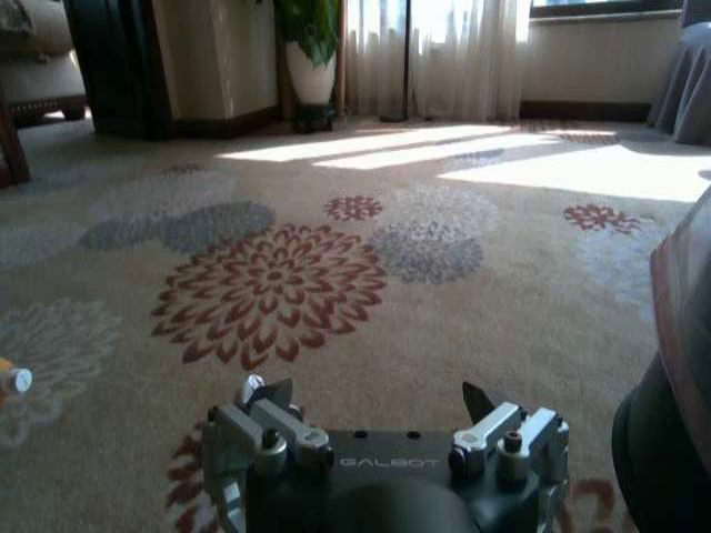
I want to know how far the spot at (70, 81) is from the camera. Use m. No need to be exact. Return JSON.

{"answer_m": 3.2}

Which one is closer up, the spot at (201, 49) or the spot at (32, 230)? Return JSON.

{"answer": "spot at (32, 230)"}

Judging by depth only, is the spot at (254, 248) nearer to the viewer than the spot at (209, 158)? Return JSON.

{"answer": true}

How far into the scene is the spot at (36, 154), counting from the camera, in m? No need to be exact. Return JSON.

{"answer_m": 2.2}

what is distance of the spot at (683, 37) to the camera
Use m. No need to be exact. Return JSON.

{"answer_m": 2.1}

